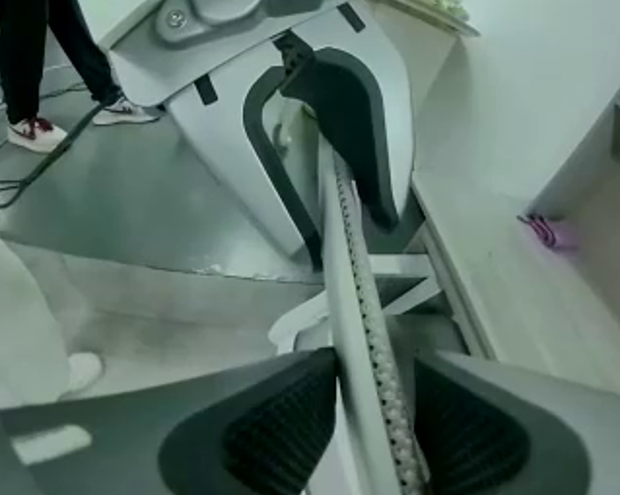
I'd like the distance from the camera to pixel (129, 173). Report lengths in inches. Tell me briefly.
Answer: The camera is 36.9 inches from pixel (129, 173).
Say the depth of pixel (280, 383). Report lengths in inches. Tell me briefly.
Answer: It's roughly 3.0 inches from the lens.
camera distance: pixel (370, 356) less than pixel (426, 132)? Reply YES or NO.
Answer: YES
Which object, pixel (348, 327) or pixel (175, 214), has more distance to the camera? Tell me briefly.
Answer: It's pixel (175, 214).
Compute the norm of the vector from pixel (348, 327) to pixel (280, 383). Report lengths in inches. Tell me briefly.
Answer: I get 1.4 inches.
